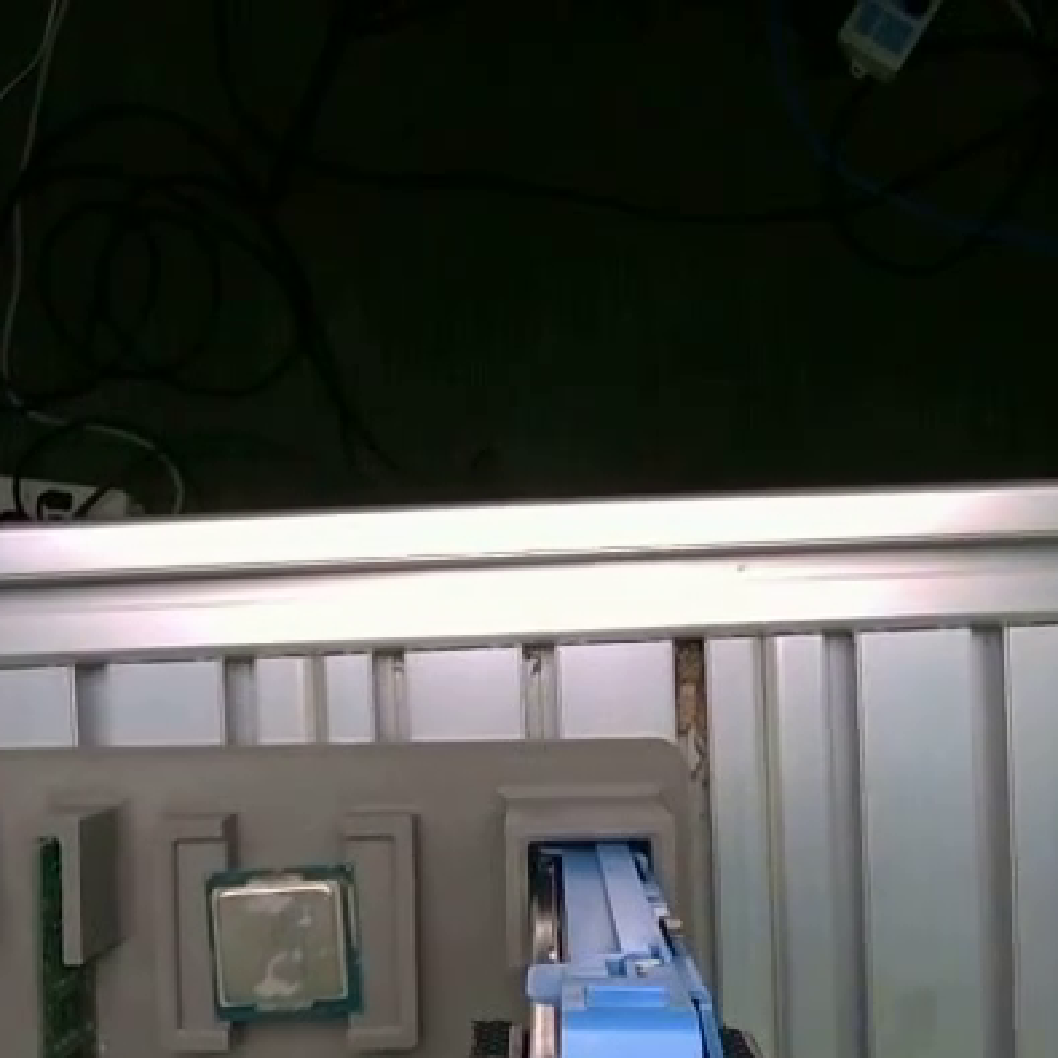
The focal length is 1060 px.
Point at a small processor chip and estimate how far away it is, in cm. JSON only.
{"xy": [279, 922], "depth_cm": 26.2}
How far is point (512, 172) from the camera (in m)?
1.090
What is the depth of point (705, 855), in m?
0.284
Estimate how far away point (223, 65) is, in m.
1.090
